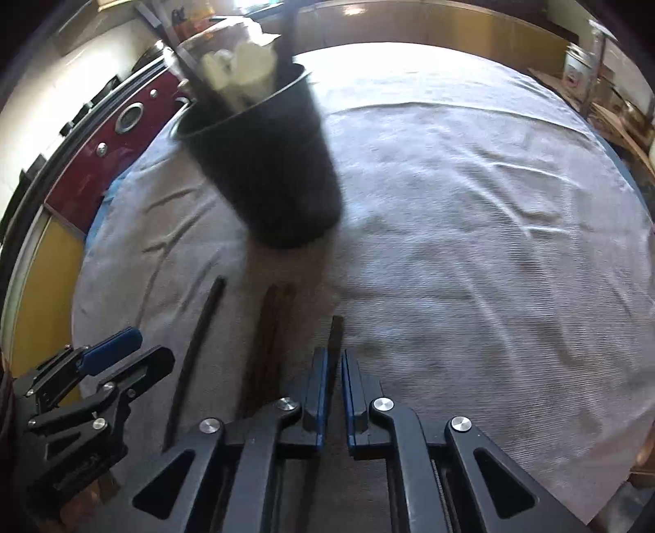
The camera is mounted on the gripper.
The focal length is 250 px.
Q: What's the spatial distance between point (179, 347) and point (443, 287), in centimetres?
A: About 18.6 cm, straight-line.
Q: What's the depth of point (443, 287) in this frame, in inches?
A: I'd estimate 5.4 in.
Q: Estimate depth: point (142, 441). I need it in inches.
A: I'd estimate 5.3 in.
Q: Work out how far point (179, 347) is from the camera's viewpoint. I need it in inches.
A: About 6.3 in from the camera.
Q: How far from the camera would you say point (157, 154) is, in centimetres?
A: Looks like 31.7 cm.
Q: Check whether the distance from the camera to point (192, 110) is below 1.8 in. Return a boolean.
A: False
